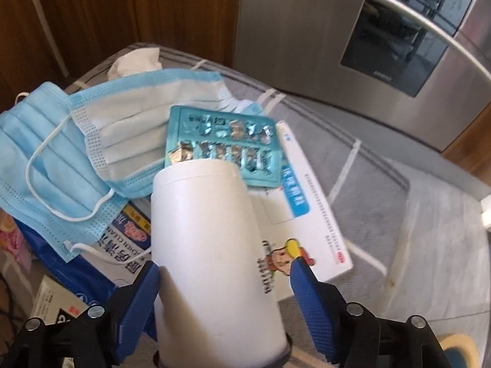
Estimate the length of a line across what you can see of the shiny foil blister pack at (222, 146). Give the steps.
Actual size ≈ 9.9 cm
Edges: (166, 139), (282, 154)
Size in the image = √((282 - 166)² + (154 - 139)²) = 117 px
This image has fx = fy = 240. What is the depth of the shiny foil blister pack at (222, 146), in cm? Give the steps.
Depth = focal length · actual size / size in the image = 240 · 9.9 / 117 = 20.3 cm
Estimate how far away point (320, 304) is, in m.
0.08
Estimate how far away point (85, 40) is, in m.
0.39
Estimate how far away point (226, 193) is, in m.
0.14
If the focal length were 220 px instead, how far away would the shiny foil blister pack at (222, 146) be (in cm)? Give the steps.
Depth = focal length · actual size / size in the image = 220 · 9.9 / 117 = 18.6 cm
